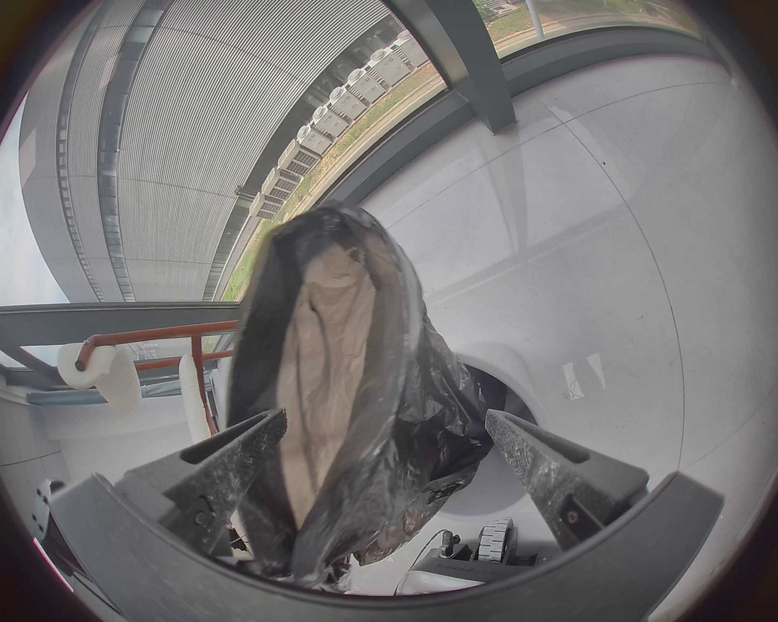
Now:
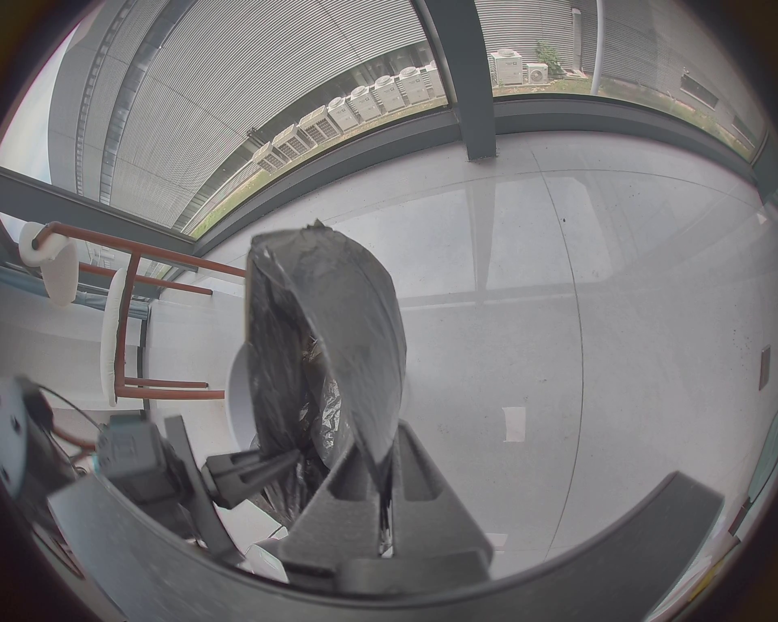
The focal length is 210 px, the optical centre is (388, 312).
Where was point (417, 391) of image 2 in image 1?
[534, 369]
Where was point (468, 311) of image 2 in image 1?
[557, 277]
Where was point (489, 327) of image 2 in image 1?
[581, 285]
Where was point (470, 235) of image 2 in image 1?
[530, 204]
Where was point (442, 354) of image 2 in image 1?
[547, 326]
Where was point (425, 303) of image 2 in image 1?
[514, 283]
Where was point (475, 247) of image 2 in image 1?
[540, 214]
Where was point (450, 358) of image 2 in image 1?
[556, 327]
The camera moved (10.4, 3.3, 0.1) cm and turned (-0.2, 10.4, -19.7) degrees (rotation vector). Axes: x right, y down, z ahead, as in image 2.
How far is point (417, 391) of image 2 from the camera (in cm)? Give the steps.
Match in image 1: (534, 369)
Lens distortion: too large to triangulate
Estimated depth ≈ 37.9 cm
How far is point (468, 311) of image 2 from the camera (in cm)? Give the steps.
Match in image 1: (557, 277)
Lens distortion: too large to triangulate
Estimated depth ≈ 36.0 cm
